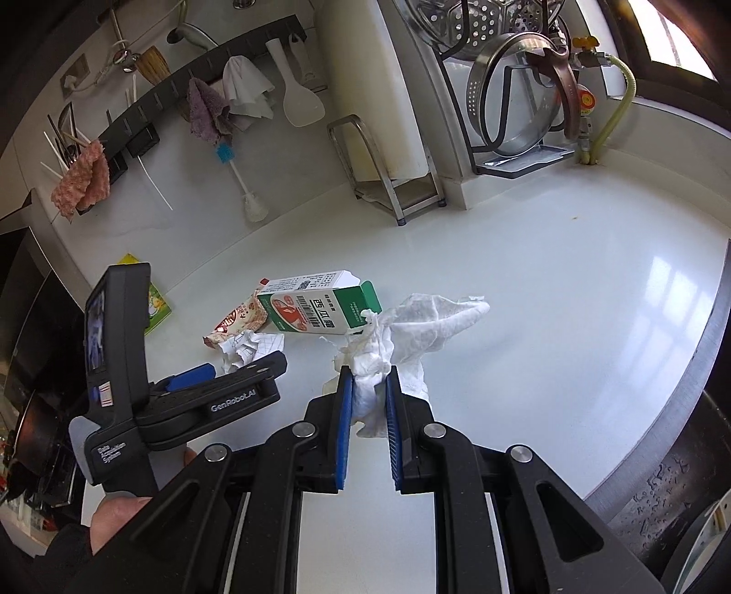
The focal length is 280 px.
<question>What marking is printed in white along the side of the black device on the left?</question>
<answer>The text GenRobot.AI</answer>
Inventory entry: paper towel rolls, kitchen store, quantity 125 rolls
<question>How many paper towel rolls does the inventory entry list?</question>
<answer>125 rolls</answer>
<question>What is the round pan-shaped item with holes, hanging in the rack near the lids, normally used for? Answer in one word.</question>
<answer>Straining</answer>
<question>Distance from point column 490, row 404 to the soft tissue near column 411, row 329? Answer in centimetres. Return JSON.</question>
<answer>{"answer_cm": 7.8}</answer>
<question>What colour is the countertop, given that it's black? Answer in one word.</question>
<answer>White</answer>
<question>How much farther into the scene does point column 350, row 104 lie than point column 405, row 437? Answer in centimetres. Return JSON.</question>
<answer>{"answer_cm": 24.1}</answer>
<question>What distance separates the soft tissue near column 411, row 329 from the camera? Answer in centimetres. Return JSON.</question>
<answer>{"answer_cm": 13.6}</answer>
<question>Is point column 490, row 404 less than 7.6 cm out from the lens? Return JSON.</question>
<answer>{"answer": false}</answer>
